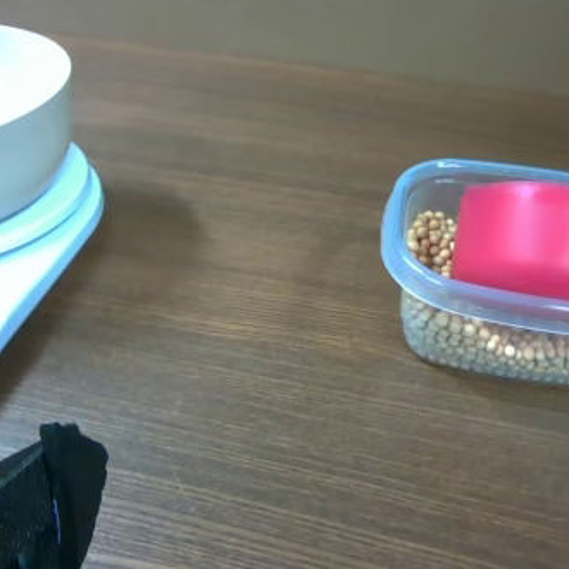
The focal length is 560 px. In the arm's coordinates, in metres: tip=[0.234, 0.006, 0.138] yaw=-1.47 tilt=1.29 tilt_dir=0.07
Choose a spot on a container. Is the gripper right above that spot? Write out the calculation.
Container: at (554, 314)
Where the gripper would land: below the picture
Gap right in the picture ≈ 0.091 m
Gap up in the picture ≈ 0.118 m
Picture right, in the arm's axes = (cos(yaw), sin(yaw)) = (cos(-1.47), sin(-1.47)) = (0.101, -0.995)
Picture up, in the arm's axes = (-sin(yaw), cos(yaw)) = (0.995, 0.101)
Move = gap right × picture right + gap up × picture up = 0.091 × (0.101, -0.995) + 0.118 × (0.995, 0.101) = (0.127, -0.079) m
Target = tip + move = (0.234, 0.006) + (0.127, -0.079) = (0.361, -0.073) m
Distance to move = √(0.127² + (-0.079)²) = 0.150 m
Lined up (within 0.02 m)? 0.150 ≥ 0.02, so no
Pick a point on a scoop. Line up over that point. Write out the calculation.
Scoop: at (545, 243)
Where the gripper would land: below the picture
Gap right in the picture ≈ 0.087 m
Gap up in the picture ≈ 0.140 m
Picture right, in the arm's axes = (cos(yaw), sin(yaw)) = (cos(-1.47), sin(-1.47)) = (0.101, -0.995)
Picture up, in the arm's axes = (-sin(yaw), cos(yaw)) = (0.995, 0.101)
Move = gap right × picture right + gap up × picture up = 0.087 × (0.101, -0.995) + 0.140 × (0.995, 0.101) = (0.148, -0.072) m
Target = tip + move = (0.234, 0.006) + (0.148, -0.072) = (0.382, -0.066) m
Distance to move = √(0.148² + (-0.072)²) = 0.165 m
Already lined up (within 0.02 m)? 0.165 ≥ 0.02, so no
